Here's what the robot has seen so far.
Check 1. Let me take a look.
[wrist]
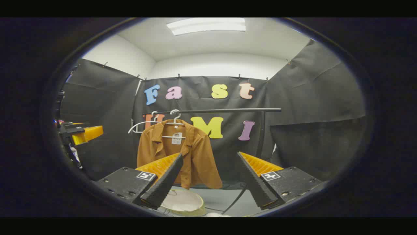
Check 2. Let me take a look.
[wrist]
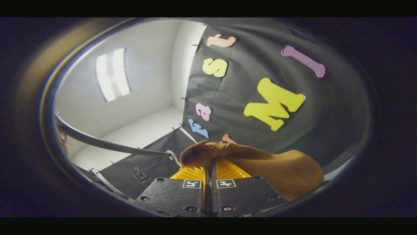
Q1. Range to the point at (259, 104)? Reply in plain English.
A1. Maybe 0.524 m.

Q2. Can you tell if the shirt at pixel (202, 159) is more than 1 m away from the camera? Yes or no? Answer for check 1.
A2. no

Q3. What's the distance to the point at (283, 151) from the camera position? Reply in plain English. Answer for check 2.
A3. The depth is 0.562 m.

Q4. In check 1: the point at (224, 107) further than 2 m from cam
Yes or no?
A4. no

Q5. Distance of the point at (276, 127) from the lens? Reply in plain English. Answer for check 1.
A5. 0.718 m, roughly.

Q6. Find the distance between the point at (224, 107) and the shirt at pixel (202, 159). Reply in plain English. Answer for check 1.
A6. Straight line: 0.700 m.

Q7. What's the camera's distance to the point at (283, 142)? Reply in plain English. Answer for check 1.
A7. That's 0.617 m.

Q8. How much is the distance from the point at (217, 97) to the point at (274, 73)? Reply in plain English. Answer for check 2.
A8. Estimated: 0.472 m.

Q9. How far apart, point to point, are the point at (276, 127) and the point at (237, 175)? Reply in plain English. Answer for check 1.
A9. Close to 0.794 m.

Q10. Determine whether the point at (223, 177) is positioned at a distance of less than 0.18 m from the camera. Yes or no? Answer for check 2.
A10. yes

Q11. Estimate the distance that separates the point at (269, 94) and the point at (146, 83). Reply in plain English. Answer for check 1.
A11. It's about 1.556 m.

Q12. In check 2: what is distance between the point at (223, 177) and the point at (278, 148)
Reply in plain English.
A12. Just about 0.735 m.

